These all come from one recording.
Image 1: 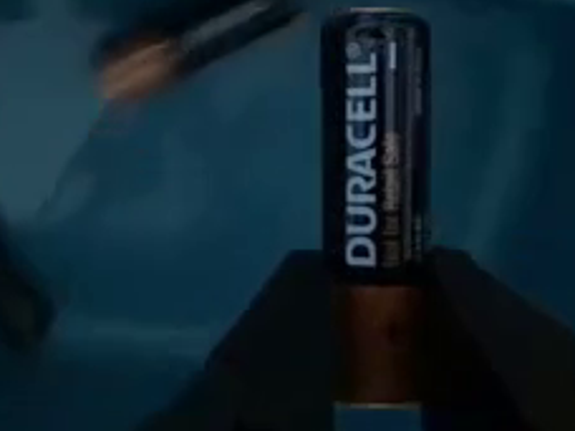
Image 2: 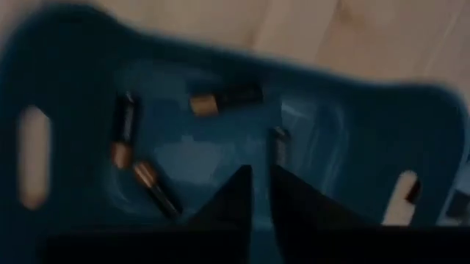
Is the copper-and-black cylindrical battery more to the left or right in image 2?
left
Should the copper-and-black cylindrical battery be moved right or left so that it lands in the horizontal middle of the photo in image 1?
left
